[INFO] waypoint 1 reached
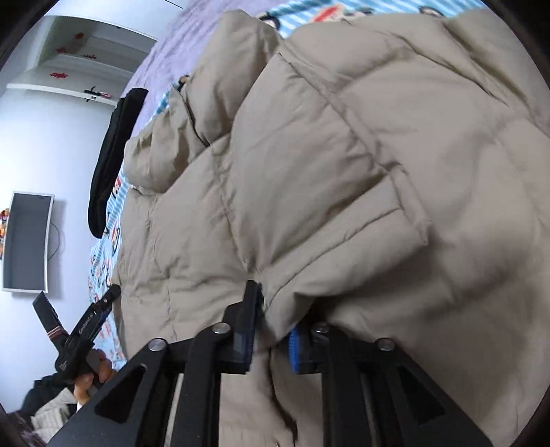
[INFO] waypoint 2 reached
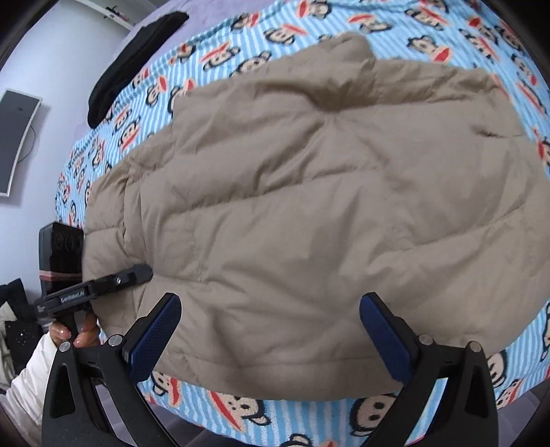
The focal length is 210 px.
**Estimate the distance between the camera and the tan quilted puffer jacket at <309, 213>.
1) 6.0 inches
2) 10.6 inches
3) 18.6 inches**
1) 6.0 inches

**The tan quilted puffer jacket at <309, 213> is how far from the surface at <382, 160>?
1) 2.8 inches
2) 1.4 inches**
1) 2.8 inches

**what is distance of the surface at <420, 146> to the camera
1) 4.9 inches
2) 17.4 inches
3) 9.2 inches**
1) 4.9 inches

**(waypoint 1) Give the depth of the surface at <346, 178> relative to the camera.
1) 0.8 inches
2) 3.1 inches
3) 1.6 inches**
2) 3.1 inches

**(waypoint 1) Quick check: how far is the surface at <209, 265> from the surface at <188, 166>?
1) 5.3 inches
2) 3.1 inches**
2) 3.1 inches

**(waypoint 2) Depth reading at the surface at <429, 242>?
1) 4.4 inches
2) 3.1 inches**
1) 4.4 inches

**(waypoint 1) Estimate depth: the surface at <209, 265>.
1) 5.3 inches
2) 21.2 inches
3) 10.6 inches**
1) 5.3 inches

